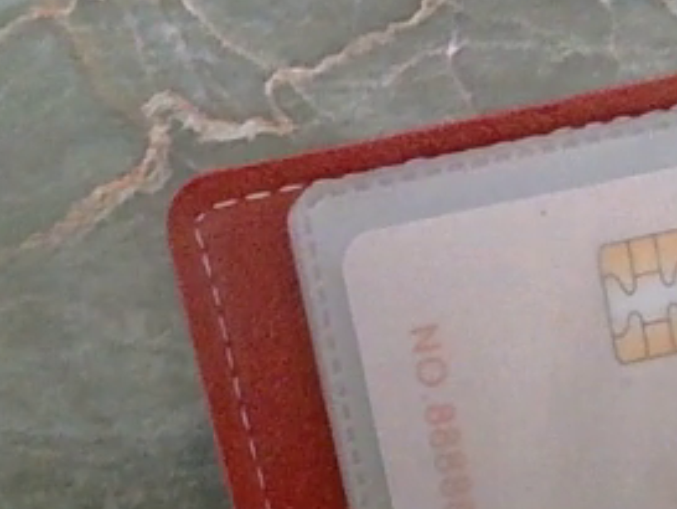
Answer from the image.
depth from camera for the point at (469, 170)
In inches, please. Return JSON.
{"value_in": 3.8}

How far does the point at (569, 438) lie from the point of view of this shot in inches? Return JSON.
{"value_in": 3.7}

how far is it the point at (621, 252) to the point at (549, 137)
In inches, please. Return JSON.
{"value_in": 0.5}

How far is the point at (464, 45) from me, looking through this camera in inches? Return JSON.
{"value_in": 3.9}

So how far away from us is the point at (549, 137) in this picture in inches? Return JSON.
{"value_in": 3.8}

